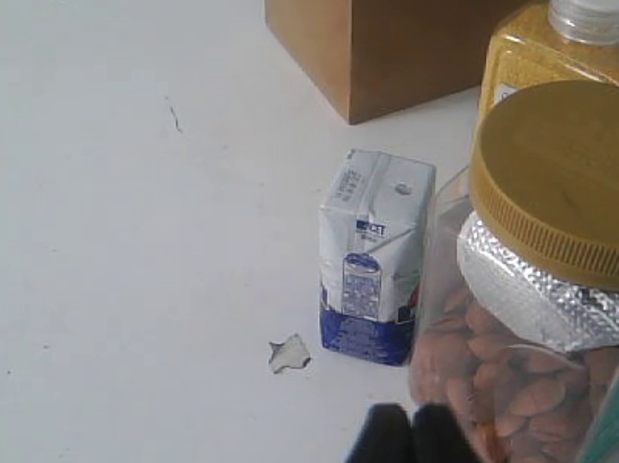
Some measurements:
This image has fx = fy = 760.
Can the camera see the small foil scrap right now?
yes
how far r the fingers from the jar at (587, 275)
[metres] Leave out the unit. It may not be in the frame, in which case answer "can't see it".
0.140
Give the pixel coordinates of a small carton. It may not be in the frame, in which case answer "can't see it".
(374, 252)
